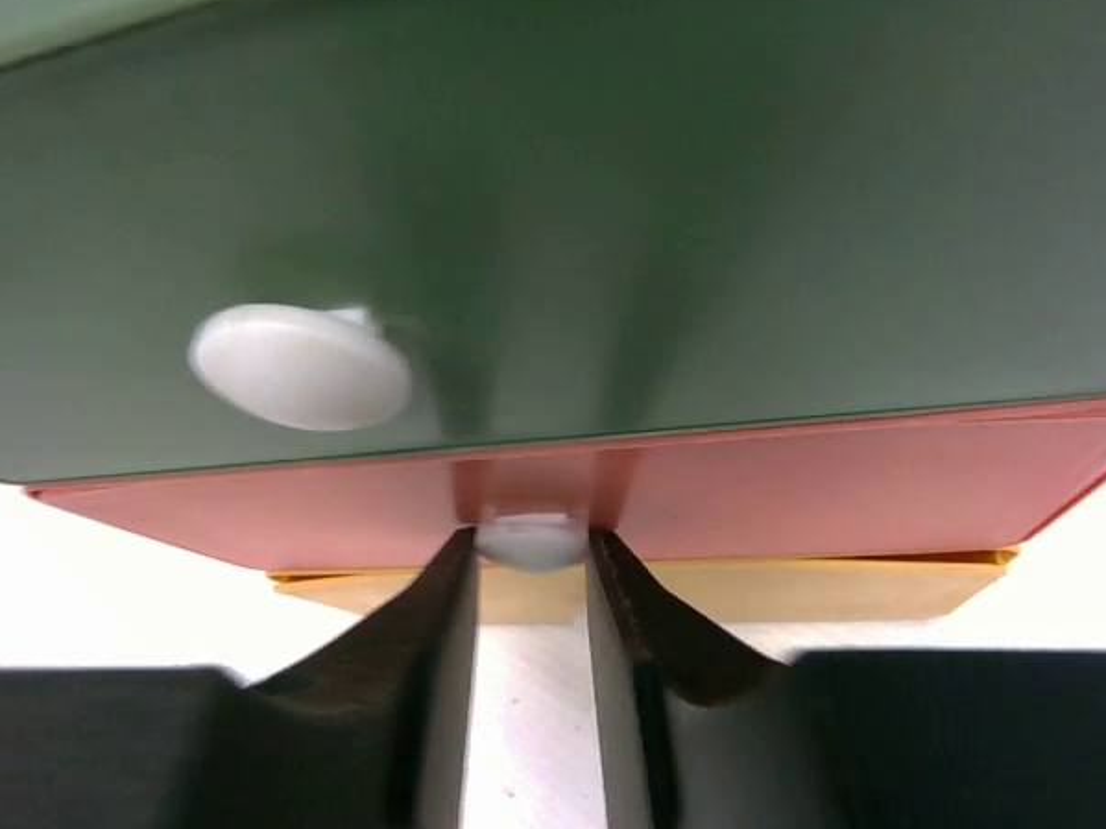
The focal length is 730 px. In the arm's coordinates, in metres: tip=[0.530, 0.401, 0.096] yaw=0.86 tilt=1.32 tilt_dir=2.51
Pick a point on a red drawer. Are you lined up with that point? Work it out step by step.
Red drawer: at (828, 497)
Going straight down, the gripper lands at: (529, 549)
Error right in the picture ~ 0.058 m
Error up in the picture ~ 0.001 m
Picture right, in the arm's axes = (cos(yaw), sin(yaw)) = (cos(0.86), sin(0.86)) = (0.652, 0.758)
Picture up, in the arm's axes = (-sin(yaw), cos(yaw)) = (-0.758, 0.652)
Move = error right * picture right + error up * picture up = 0.058 * (0.652, 0.758) + 0.001 * (-0.758, 0.652) = (0.037, 0.045) m
Target = tip + move = (0.530, 0.401) + (0.037, 0.045) = (0.567, 0.446) m
Distance to move = sqrt(0.037**2 + 0.045**2) = 0.058 m
Lined up (within 0.02 m)? 0.058 >= 0.02, so no
